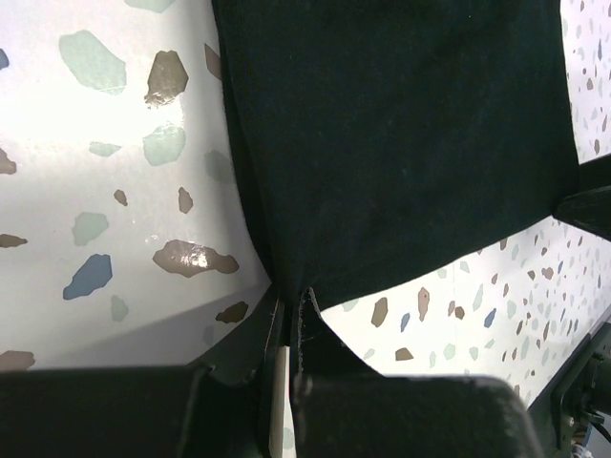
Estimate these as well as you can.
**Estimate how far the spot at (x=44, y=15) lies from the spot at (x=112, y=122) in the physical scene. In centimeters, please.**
3.0cm

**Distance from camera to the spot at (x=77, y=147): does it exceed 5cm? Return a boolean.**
True

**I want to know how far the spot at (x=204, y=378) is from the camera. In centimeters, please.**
3.8cm

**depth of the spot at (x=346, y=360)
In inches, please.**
3.0in

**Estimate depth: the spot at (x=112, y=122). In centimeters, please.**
11.0cm

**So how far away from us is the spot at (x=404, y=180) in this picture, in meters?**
0.180m

